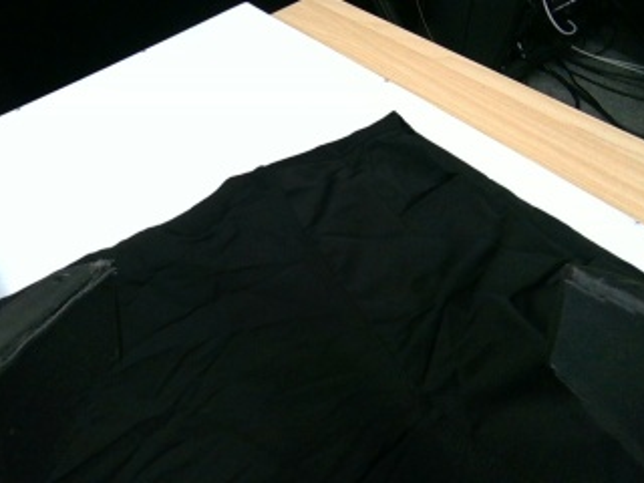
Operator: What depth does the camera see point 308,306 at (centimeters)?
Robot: 23.3 centimeters
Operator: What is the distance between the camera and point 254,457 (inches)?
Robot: 7.5 inches
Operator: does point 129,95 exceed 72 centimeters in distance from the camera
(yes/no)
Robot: No
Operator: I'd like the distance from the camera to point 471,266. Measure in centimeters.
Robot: 24.5 centimeters
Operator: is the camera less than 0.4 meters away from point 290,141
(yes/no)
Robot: Yes
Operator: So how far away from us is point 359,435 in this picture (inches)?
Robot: 7.6 inches
